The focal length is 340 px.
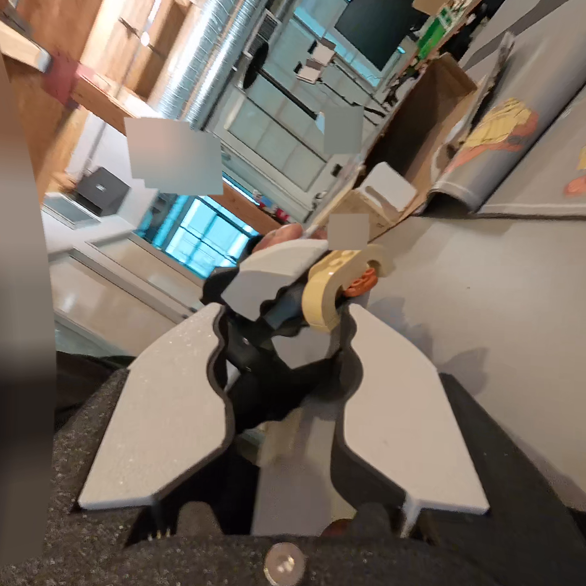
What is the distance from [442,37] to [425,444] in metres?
3.86

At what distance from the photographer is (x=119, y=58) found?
408.7 centimetres

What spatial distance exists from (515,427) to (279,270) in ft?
0.41

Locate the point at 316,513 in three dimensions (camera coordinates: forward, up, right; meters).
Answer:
(0.210, -0.149, 0.015)

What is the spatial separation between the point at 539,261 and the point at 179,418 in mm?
207

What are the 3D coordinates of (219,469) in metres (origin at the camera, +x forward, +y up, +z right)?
(0.066, -0.038, -0.016)

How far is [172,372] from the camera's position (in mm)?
88

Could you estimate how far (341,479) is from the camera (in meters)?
0.07

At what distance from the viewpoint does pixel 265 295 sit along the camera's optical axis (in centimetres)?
18.4

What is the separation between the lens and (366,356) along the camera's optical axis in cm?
9.7

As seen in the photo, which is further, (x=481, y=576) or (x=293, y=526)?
(x=293, y=526)

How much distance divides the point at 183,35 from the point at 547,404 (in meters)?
5.27

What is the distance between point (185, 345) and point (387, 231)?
42.3 centimetres

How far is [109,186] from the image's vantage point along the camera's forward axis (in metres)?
4.26

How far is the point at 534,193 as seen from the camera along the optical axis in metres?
0.24

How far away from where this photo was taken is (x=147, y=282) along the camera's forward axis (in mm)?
3554

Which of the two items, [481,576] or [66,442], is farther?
[66,442]

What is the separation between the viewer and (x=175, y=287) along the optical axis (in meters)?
4.09

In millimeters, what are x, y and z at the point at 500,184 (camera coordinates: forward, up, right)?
(281, 81, 160)

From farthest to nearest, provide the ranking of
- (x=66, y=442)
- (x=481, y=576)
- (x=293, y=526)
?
(x=293, y=526)
(x=66, y=442)
(x=481, y=576)

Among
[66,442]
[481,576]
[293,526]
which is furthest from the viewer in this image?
[293,526]

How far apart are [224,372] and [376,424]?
4.9 cm
